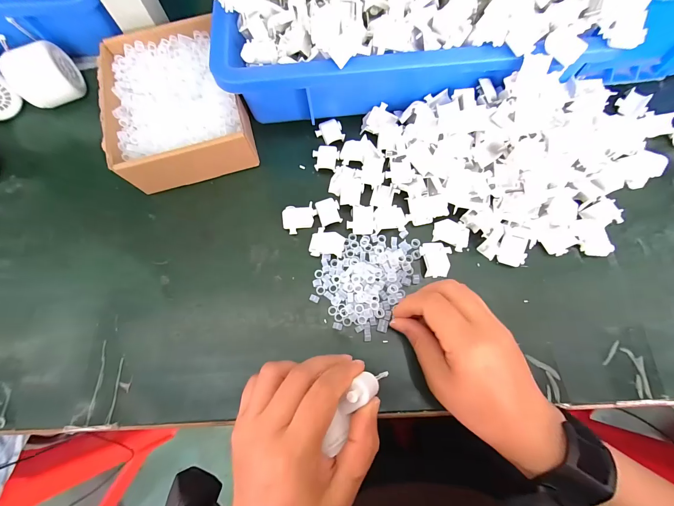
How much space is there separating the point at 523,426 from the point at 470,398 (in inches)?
1.43

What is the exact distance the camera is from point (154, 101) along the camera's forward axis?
32.9 centimetres

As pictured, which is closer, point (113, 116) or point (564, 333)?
point (564, 333)

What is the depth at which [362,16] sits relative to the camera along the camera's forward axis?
28.0cm

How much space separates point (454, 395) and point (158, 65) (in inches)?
17.28

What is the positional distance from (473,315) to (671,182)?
0.287 meters

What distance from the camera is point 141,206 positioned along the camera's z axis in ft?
1.089

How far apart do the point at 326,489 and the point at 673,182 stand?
434 millimetres

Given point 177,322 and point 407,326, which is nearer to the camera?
point 407,326

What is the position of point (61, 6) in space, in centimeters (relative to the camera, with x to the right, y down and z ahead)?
(-30.1, -27.0, 33.0)

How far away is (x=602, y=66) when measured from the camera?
0.331m

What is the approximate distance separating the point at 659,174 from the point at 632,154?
0.033 meters

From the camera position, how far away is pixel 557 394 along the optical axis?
25.7 cm

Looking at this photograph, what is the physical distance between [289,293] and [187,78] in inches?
10.53

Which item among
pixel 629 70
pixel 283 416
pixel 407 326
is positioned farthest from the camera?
pixel 629 70

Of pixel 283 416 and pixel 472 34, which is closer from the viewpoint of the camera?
pixel 283 416

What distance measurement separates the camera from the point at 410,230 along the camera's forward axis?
0.306 meters

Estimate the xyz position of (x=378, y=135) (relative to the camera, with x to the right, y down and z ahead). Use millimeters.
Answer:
(45, -127, 326)

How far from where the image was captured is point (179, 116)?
0.316 meters

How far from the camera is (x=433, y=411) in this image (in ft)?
0.842

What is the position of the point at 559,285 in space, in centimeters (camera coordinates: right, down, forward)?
(21.0, 3.1, 28.5)

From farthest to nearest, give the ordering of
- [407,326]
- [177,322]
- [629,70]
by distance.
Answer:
[629,70] > [177,322] > [407,326]

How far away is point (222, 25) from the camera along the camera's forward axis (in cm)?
28.7
